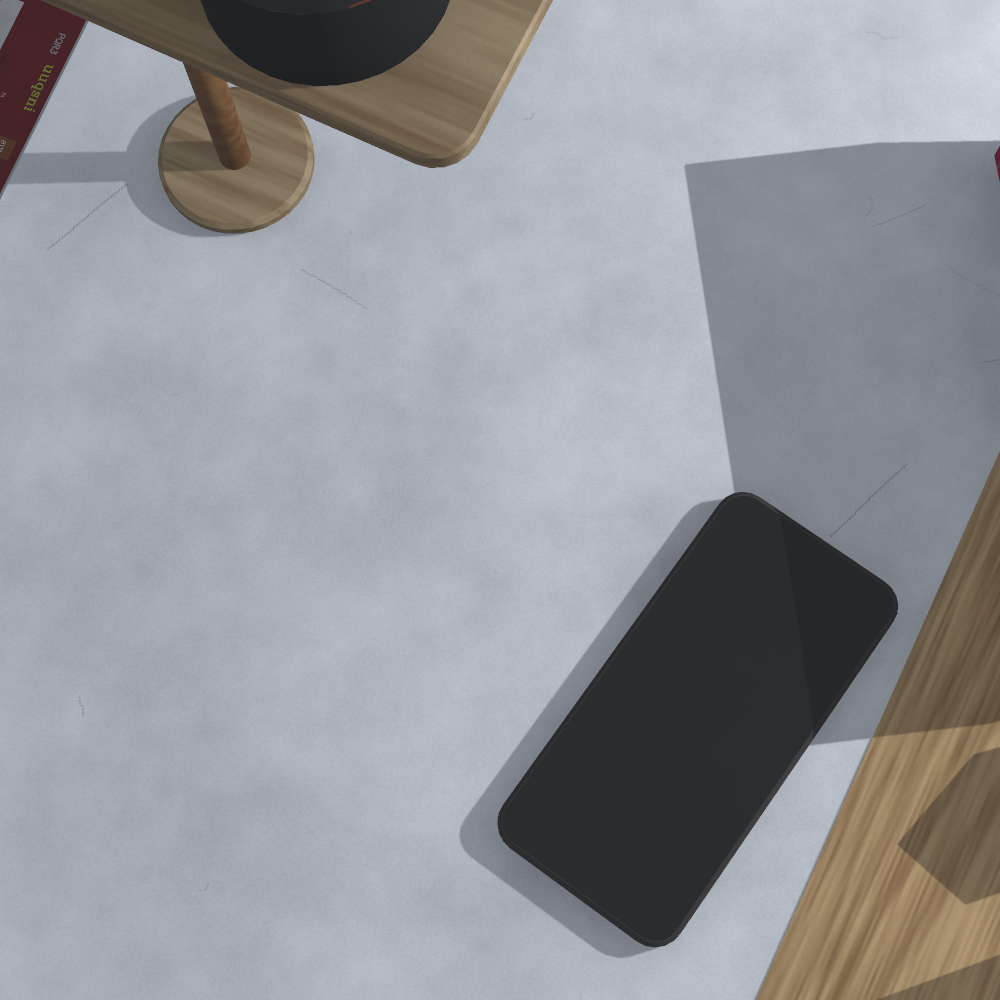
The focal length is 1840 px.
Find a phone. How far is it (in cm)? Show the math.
Position in the image: (697, 718)
Endpoints: (574, 894), (818, 537)
Apparent span = √((818 - 574)² + (894 - 537)²) = 432 px
Physical span ≈ 15.9 cm
Depth = focal length · physical span / apparent span = 1840 · 15.9 / 432 = 67.7 cm
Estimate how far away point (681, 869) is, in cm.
65.0
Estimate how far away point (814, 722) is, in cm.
66.3
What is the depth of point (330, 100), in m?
0.527
